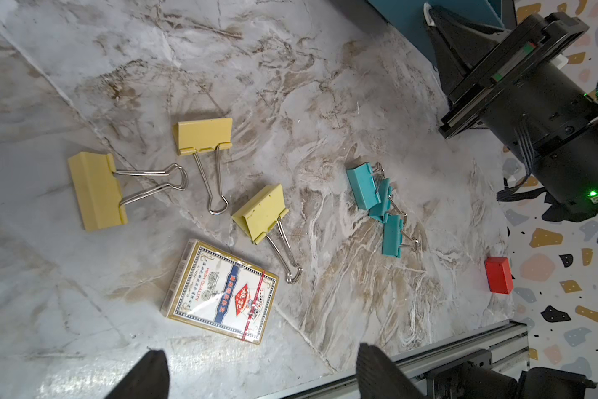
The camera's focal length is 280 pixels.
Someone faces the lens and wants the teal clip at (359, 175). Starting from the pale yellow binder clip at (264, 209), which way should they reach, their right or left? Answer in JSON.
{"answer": "left"}
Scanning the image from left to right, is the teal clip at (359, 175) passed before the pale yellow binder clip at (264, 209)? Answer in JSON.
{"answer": "no"}
